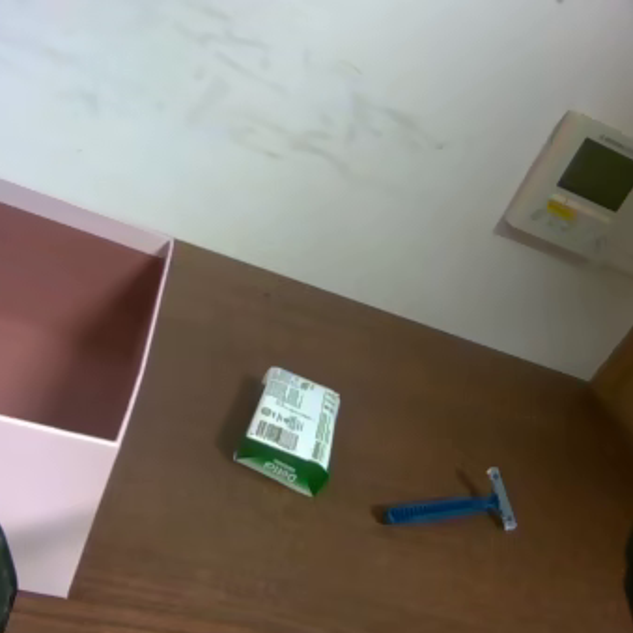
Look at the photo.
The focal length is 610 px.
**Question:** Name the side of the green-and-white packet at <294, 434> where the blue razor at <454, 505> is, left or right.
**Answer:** right

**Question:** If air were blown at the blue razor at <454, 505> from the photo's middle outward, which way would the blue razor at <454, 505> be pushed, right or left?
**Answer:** right

